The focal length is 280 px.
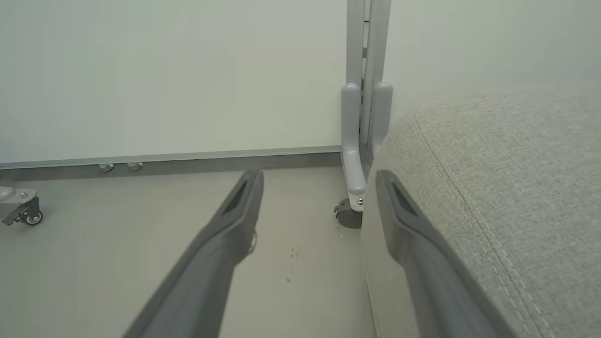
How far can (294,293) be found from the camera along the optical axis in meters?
0.488

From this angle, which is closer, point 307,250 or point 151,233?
point 307,250

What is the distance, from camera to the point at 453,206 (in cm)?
19.9

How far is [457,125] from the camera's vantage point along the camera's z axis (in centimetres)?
24.9

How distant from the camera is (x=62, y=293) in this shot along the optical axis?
524 millimetres

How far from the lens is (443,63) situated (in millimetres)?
546

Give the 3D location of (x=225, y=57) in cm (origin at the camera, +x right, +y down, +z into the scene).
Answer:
(-15.0, -22.3, 55.5)

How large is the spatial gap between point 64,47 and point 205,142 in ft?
1.079

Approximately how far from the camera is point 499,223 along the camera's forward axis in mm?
170

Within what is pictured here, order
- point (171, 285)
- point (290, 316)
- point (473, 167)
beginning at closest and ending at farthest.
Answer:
point (171, 285), point (473, 167), point (290, 316)

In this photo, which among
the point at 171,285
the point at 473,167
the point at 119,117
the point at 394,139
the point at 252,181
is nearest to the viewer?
the point at 171,285

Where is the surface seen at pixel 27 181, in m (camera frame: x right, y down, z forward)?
(-0.766, 0.035, 0.786)

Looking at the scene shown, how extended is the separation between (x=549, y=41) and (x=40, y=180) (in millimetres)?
1280

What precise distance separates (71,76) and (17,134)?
0.826 ft

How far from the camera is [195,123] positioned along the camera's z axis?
0.650m

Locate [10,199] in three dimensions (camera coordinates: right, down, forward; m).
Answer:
(-0.652, 0.070, 0.627)

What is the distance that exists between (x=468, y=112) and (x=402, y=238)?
0.226m

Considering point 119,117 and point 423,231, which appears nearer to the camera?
point 423,231

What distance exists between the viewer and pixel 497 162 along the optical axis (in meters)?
0.200

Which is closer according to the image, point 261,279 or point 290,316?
point 290,316

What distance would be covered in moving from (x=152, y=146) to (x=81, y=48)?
248mm

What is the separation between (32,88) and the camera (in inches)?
23.61

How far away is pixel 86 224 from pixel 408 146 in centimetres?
71.7
